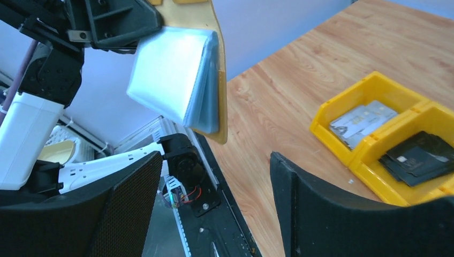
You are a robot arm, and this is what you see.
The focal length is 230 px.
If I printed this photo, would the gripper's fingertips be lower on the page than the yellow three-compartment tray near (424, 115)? Yes.
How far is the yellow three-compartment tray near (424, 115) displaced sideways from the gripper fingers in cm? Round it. Right by 36 centimeters.
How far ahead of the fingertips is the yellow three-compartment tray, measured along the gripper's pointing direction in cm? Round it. 20 centimeters.
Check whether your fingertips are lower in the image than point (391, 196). No.
